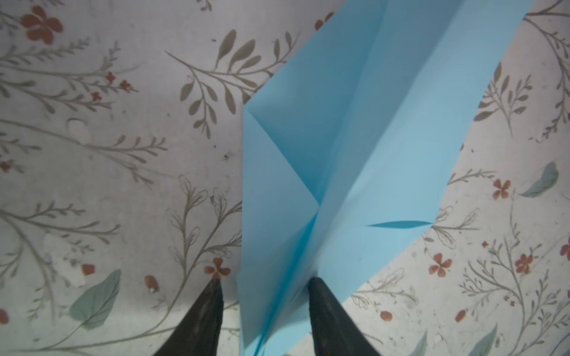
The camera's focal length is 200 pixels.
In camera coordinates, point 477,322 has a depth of 0.123 m.
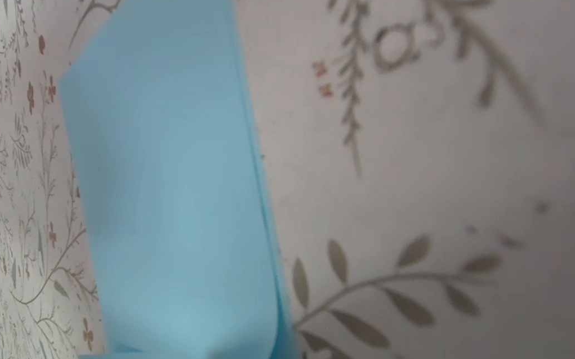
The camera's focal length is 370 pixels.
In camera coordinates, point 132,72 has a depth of 0.111 m.
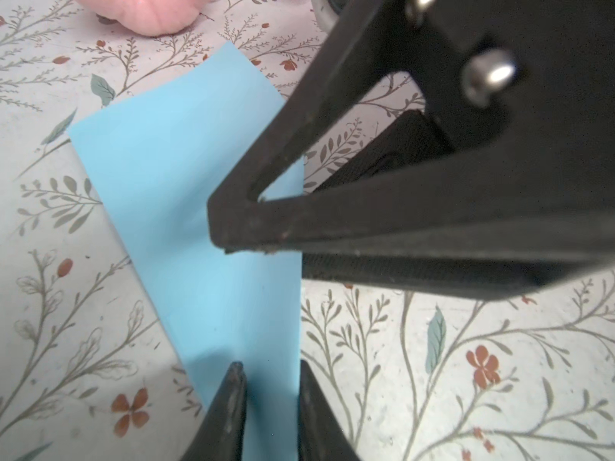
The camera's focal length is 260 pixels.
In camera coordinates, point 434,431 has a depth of 0.110 m.
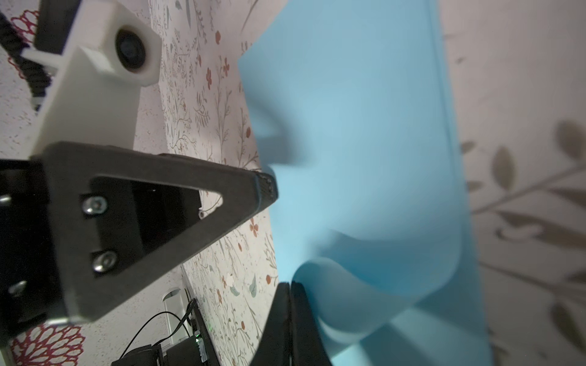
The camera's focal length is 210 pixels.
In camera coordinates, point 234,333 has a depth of 0.236 m.
